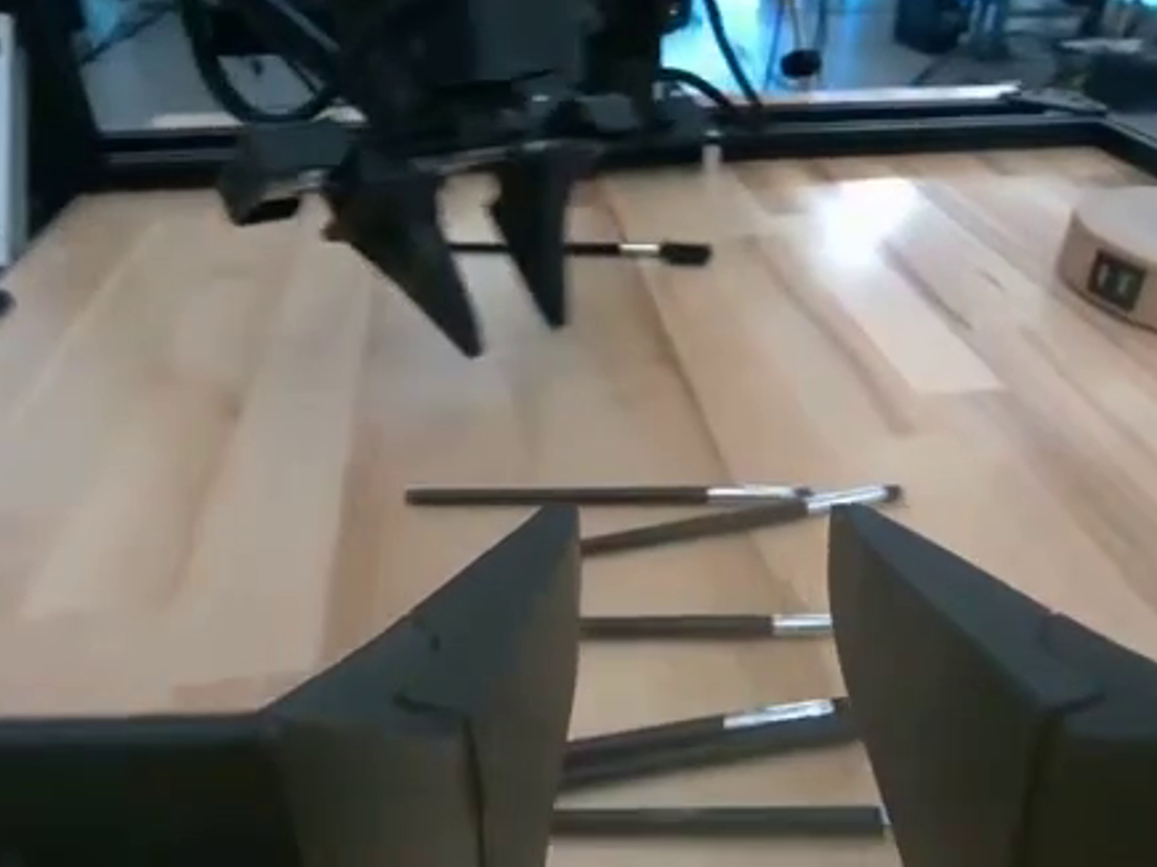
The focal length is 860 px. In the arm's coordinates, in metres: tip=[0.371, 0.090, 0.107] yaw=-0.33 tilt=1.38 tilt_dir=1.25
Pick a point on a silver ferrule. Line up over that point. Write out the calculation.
Silver ferrule: at (812, 708)
Going straight down, the gripper lands: below the image
Offset right in the image ≈ 0.038 m
Offset up in the image ≈ 0.070 m
Image right, in the arm's axes = (cos(yaw), sin(yaw)) = (cos(-0.33), sin(-0.33)) = (0.946, -0.324)
Image up, in the arm's axes = (-sin(yaw), cos(yaw)) = (0.324, 0.946)
Move = offset right * image right + offset up * image up = 0.038 * (0.946, -0.324) + 0.070 * (0.324, 0.946) = (0.059, 0.054) m
Target = tip + move = (0.371, 0.090) + (0.059, 0.054) = (0.430, 0.144) m
Distance to move = sqrt(0.059^2 + 0.054^2) = 0.080 m
Lined up to begin with (within 0.02 m)? 0.080 >= 0.02, so no
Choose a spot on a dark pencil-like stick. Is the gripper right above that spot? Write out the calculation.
Dark pencil-like stick: at (730, 522)
Going straight down, the gripper lands: below the image
Offset right in the image ≈ 0.022 m
Offset up in the image ≈ 0.145 m
Image right, in the arm's axes = (cos(yaw), sin(yaw)) = (cos(-0.33), sin(-0.33)) = (0.946, -0.324)
Image up, in the arm's axes = (-sin(yaw), cos(yaw)) = (0.324, 0.946)
Move = offset right * image right + offset up * image up = 0.022 * (0.946, -0.324) + 0.145 * (0.324, 0.946) = (0.068, 0.130) m
Target = tip + move = (0.371, 0.090) + (0.068, 0.130) = (0.439, 0.220) m
Distance to move = sqrt(0.068^2 + 0.130^2) = 0.147 m
Lined up (within 0.02 m)? 0.147 >= 0.02, so no
